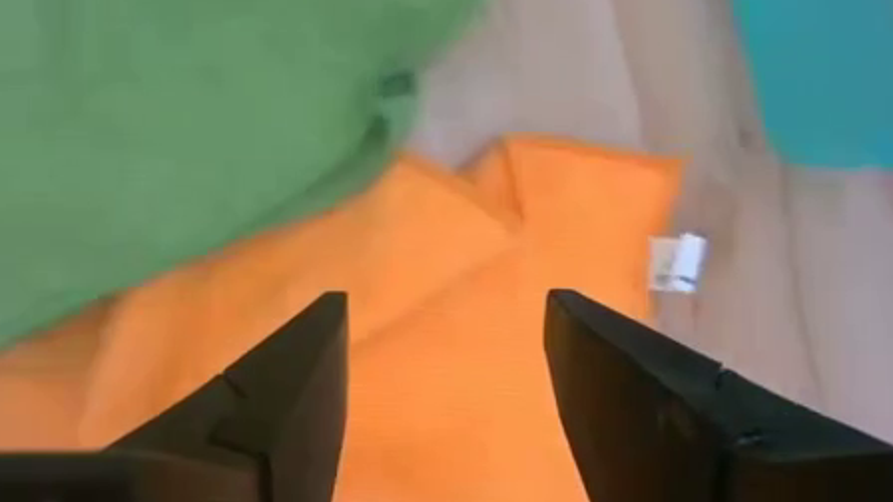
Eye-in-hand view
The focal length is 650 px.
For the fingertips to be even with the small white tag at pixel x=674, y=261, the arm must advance 13.3 cm.
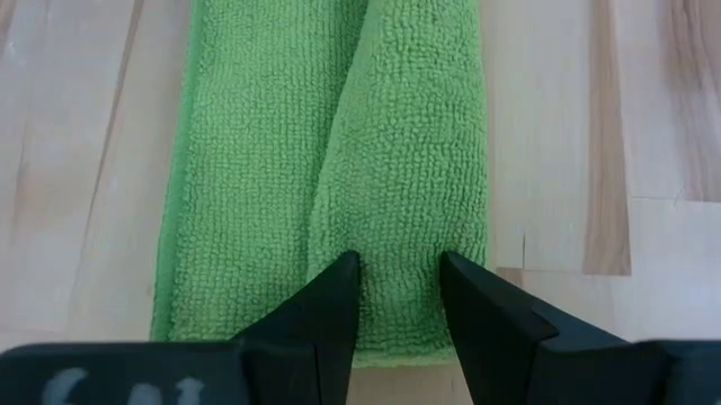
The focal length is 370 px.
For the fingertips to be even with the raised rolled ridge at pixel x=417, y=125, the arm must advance 1.3 cm.
